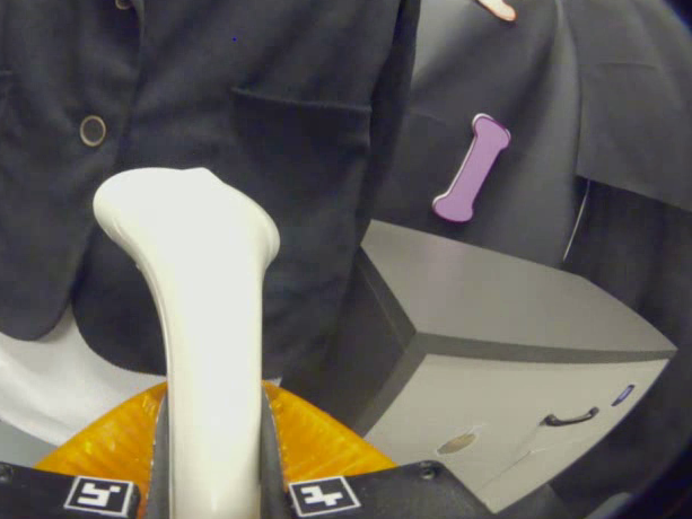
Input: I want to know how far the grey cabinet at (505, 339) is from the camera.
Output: 22.4 centimeters
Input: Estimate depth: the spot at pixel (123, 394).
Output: 24.3 centimeters
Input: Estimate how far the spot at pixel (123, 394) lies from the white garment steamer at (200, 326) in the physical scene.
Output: 20.3 centimeters
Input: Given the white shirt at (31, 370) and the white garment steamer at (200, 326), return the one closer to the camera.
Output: The white garment steamer
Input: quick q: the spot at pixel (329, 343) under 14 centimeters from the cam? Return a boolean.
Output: False
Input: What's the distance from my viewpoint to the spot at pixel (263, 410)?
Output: 11.9 centimeters
